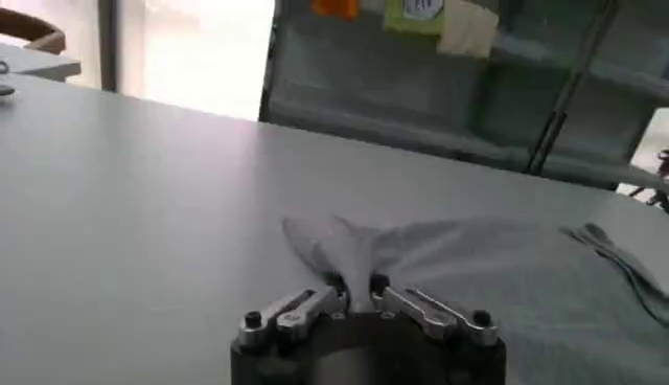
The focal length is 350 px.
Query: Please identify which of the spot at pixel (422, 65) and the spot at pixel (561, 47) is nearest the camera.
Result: Looks like the spot at pixel (561, 47).
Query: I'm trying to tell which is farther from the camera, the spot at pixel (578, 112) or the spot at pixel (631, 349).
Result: Probably the spot at pixel (578, 112).
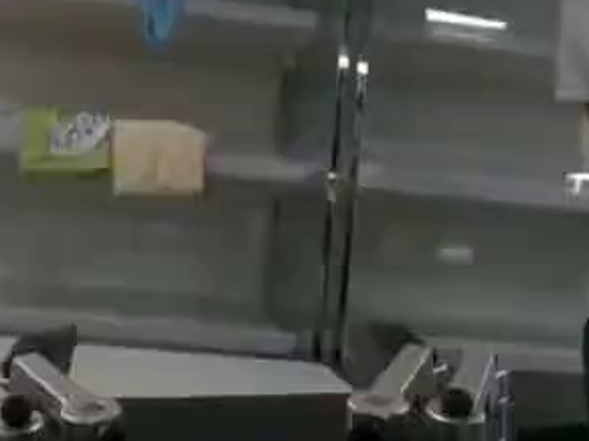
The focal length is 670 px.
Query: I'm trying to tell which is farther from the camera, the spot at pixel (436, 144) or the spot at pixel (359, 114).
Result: Probably the spot at pixel (436, 144).
